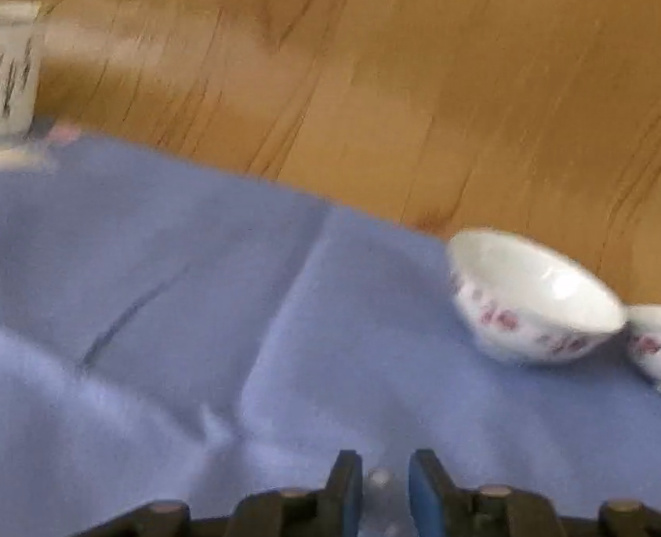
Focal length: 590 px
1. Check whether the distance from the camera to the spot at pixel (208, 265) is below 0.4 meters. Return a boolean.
True
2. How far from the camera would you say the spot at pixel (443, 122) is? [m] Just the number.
0.404
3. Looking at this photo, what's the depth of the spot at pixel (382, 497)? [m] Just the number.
0.165
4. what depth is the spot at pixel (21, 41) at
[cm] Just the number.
30.9
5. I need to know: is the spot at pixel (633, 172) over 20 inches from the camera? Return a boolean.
False
